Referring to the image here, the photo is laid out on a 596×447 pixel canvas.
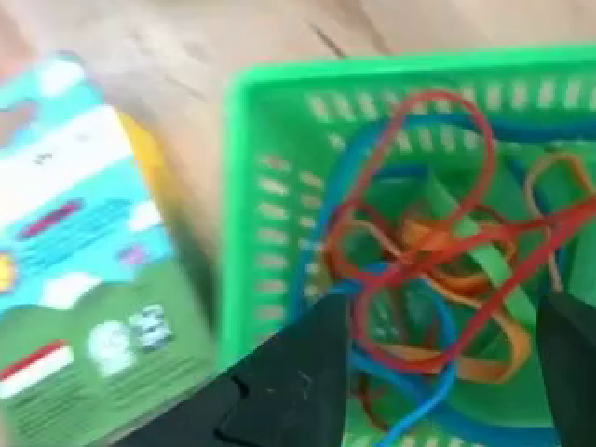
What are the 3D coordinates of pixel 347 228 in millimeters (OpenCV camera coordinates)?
(16, 1, 185)

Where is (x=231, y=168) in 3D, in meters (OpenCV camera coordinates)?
(-0.016, -0.014, 0.162)

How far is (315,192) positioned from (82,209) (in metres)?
0.075

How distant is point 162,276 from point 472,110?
106 mm

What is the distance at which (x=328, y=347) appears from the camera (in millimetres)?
84

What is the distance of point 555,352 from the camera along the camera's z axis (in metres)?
0.092

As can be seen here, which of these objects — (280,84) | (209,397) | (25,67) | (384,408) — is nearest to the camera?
(209,397)

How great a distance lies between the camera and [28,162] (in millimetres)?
217

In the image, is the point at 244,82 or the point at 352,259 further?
the point at 352,259

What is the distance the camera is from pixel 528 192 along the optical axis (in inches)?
7.39

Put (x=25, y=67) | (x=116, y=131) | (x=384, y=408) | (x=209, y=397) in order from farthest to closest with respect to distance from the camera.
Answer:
(x=25, y=67) > (x=116, y=131) > (x=384, y=408) > (x=209, y=397)

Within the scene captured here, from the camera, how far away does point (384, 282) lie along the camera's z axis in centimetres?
17.7

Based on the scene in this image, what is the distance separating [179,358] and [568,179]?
0.134 m

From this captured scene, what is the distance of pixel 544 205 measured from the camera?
0.613 ft

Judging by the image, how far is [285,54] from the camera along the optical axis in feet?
0.744

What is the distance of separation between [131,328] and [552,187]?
0.140 m

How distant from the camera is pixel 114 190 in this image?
0.675 ft

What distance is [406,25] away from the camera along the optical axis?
215mm

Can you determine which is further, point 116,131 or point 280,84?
point 116,131

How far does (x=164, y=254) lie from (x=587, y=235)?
0.135 meters

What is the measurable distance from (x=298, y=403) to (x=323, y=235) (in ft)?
0.376

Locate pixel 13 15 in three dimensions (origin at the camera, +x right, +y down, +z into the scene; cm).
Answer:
(-11.2, -8.3, 26.2)

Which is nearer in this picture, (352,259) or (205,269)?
(352,259)
